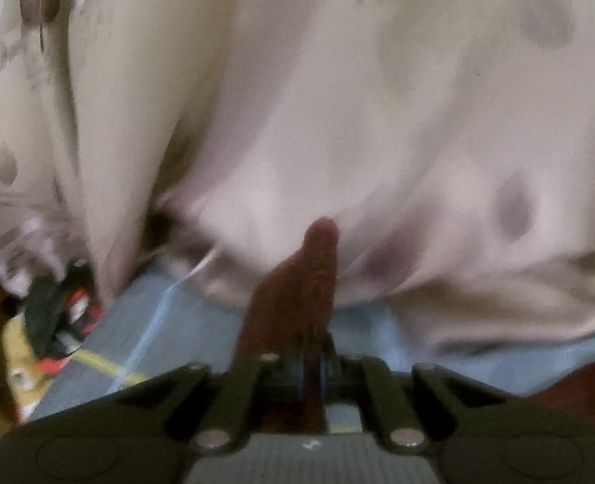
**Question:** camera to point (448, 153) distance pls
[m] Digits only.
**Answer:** 0.31

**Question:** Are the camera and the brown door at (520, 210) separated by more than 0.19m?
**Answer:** Not in this picture

